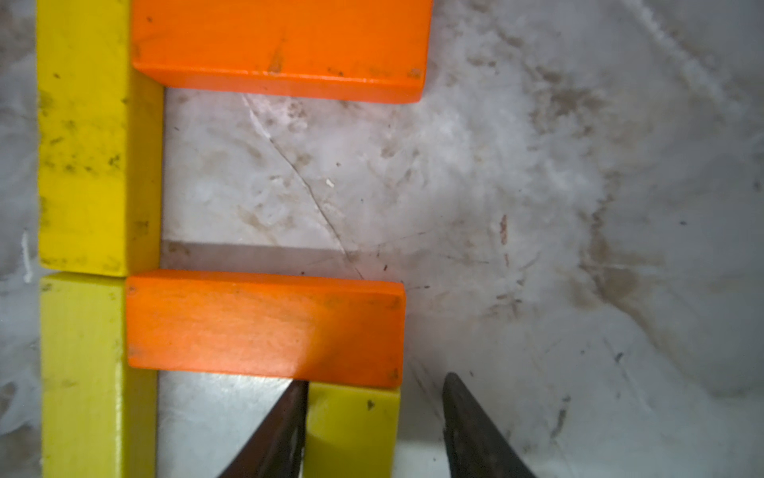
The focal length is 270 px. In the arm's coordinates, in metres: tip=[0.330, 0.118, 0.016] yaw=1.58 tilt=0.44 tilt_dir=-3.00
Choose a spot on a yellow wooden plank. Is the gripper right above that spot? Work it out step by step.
Yellow wooden plank: pixel (99, 395)
Going straight down, the gripper lands at: (378, 390)
Offset right in the image ≈ -0.091 m
Offset up in the image ≈ 0.002 m
Image right, in the arm's axes = (cos(yaw), sin(yaw)) = (cos(1.58), sin(1.58)) = (-0.009, 1.000)
Image up, in the arm's axes = (-sin(yaw), cos(yaw)) = (-1.000, -0.009)
Move = offset right × image right + offset up × image up = -0.091 × (-0.009, 1.000) + 0.002 × (-1.000, -0.009) = (-0.001, -0.091) m
Goal = tip + move = (0.330, 0.118) + (-0.001, -0.091) = (0.329, 0.027) m
Length of the move = √((-0.001)² + (-0.091)²) = 0.091 m
Lined up (within 0.02 m)? 0.091 ≥ 0.02, so no
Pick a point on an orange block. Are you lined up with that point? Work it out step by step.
Orange block: pixel (227, 322)
Going straight down, the gripper lands at: (378, 390)
Offset right in the image ≈ -0.047 m
Offset up in the image ≈ 0.025 m
Image right, in the arm's axes = (cos(yaw), sin(yaw)) = (cos(1.58), sin(1.58)) = (-0.009, 1.000)
Image up, in the arm's axes = (-sin(yaw), cos(yaw)) = (-1.000, -0.009)
Move = offset right × image right + offset up × image up = -0.047 × (-0.009, 1.000) + 0.025 × (-1.000, -0.009) = (-0.025, -0.047) m
Goal = tip + move = (0.330, 0.118) + (-0.025, -0.047) = (0.305, 0.071) m
Length of the move = √((-0.025)² + (-0.047)²) = 0.053 m
Lined up (within 0.02 m)? 0.053 ≥ 0.02, so no
